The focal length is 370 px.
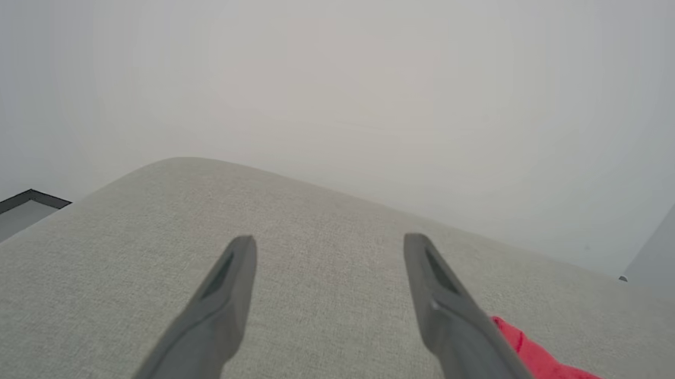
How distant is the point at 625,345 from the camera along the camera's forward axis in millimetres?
319

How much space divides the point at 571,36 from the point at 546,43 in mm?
35

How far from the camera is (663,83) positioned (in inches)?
21.10

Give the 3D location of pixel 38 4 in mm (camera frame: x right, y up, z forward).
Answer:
(-540, 335, 642)

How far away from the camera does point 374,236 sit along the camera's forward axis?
0.402 m

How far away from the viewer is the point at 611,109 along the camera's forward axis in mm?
562

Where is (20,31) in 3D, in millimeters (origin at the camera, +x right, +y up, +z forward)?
(-600, 300, 674)

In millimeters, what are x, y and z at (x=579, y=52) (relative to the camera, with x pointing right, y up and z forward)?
(356, 201, 540)

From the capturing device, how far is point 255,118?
66.9 centimetres

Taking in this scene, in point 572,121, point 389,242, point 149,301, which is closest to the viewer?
point 149,301

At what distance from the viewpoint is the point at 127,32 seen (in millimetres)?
640

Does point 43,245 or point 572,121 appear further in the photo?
point 572,121

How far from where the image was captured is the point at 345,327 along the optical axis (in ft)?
0.935

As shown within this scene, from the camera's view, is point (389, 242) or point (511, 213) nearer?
point (389, 242)

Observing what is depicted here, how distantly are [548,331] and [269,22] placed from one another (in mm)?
557

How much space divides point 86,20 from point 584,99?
84.2cm

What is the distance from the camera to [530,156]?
0.614m

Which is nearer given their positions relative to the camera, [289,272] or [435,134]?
[289,272]

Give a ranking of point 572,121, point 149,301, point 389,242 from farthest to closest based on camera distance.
point 572,121 → point 389,242 → point 149,301

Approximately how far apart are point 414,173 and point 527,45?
26.2 centimetres

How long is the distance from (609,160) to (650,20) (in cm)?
21.1

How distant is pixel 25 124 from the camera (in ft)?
2.530

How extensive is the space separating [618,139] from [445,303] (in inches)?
26.10
